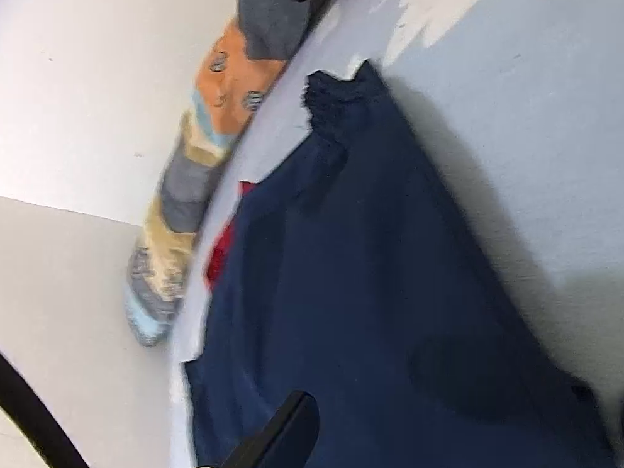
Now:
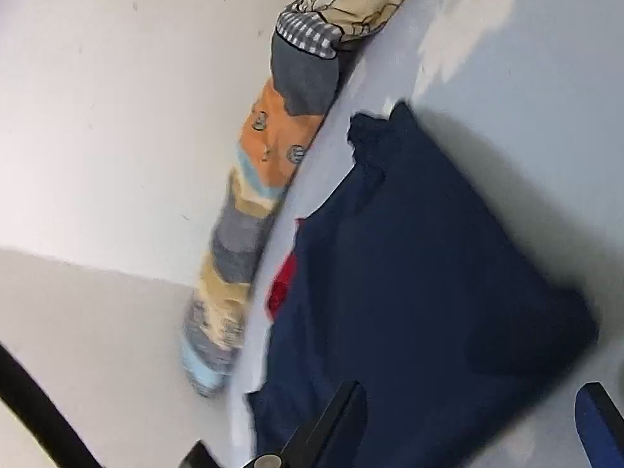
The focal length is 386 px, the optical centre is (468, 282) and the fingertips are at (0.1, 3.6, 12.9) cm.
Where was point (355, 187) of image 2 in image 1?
[309, 161]
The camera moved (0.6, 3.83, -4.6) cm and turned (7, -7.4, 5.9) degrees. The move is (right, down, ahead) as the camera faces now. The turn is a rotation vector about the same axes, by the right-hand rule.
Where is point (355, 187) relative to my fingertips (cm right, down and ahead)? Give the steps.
In image 1: (309, 161)
Lens distortion: too large to triangulate
Estimated depth: about 32.8 cm
Right of the camera: about -10.1 cm
Down from the camera: about -8.5 cm
From the fingertips = (right, down, depth) - fingertips = (-10.1, -8.5, 32.8) - (0.1, 3.6, 12.9) = (-10.2, -12.1, 19.9) cm
Between the fingers? no
